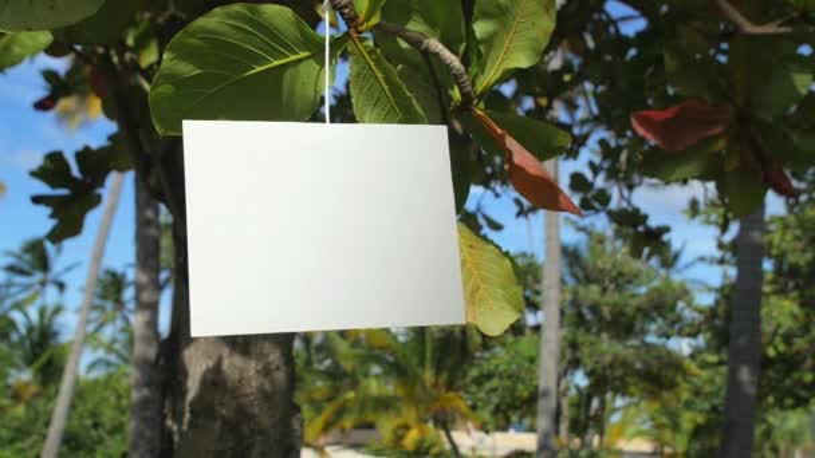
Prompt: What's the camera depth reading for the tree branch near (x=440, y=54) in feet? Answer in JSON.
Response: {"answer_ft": 4.2}

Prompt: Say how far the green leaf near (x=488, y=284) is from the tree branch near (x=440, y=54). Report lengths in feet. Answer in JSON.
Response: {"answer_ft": 0.9}

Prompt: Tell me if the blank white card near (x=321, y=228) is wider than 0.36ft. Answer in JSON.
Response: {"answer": true}

